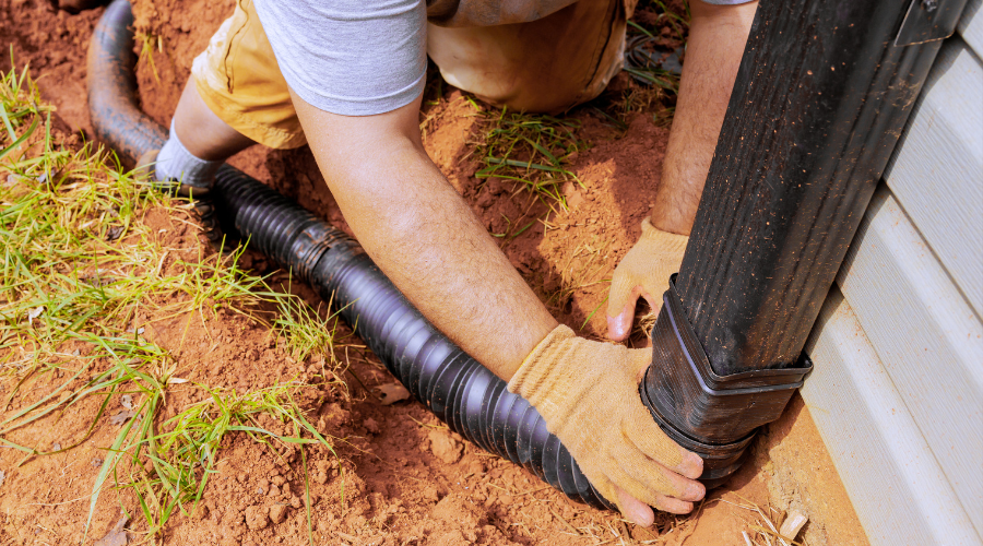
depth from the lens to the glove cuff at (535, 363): 25.7 inches.
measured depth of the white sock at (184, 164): 41.8 inches.
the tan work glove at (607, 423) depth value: 25.9 inches.
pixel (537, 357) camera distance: 25.7 inches.
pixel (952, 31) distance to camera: 16.7 inches.
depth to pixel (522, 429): 29.0 inches.
